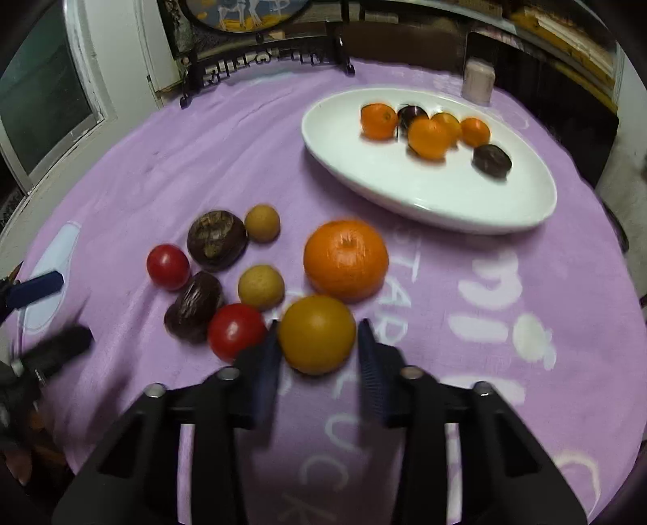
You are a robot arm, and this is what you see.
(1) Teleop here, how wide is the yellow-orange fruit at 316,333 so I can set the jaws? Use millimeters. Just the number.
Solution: 35
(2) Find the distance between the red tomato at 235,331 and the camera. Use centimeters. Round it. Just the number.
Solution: 11
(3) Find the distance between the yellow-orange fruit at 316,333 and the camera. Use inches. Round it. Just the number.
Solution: 4
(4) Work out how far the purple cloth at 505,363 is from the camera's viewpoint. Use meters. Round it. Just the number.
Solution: 0.10
